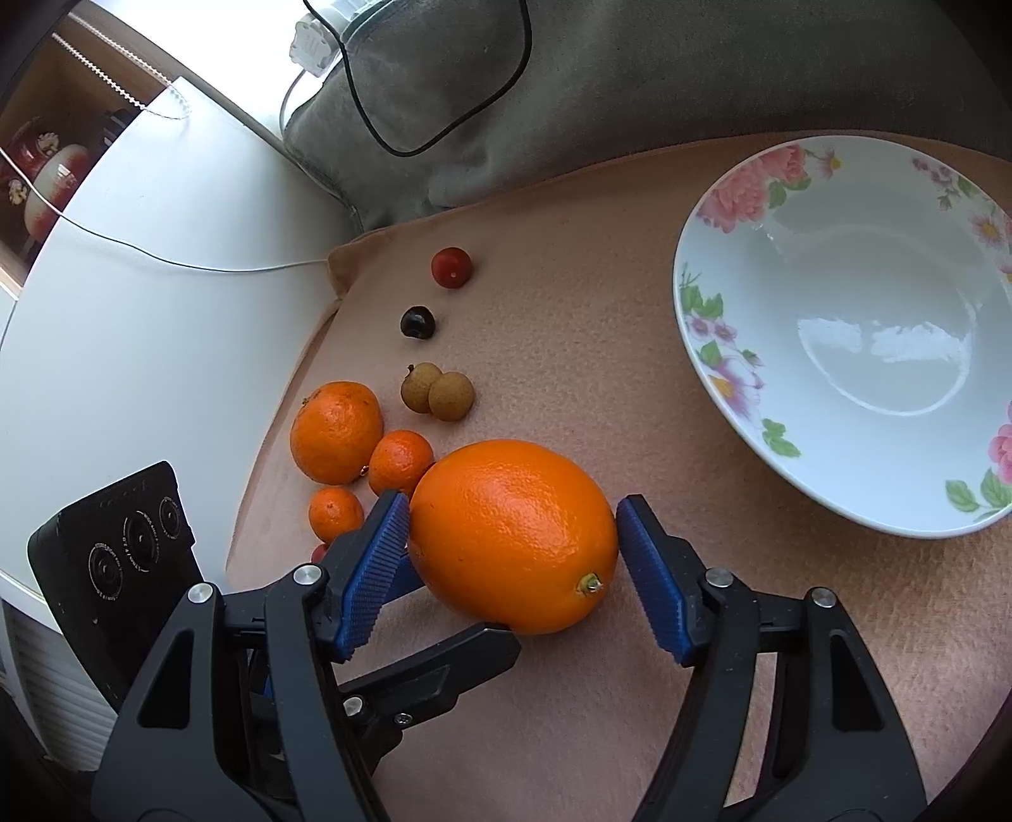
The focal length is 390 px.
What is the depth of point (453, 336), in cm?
25.6
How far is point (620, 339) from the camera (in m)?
0.173
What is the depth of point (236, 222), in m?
0.320
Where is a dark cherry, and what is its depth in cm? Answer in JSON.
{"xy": [416, 324], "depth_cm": 26.8}
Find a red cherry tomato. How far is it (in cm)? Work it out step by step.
Pixel: (451, 263)
Edges: (434, 279), (469, 256)
Span in pixels = sqrt((469 - 434)^2 + (279 - 256)^2) = 42 px
Real span: about 3.1 cm
Distance = focal length * real span / span in pixels = 390 * 3.1 / 42 = 28.8 cm
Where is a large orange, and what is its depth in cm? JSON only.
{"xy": [339, 426], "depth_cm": 22.6}
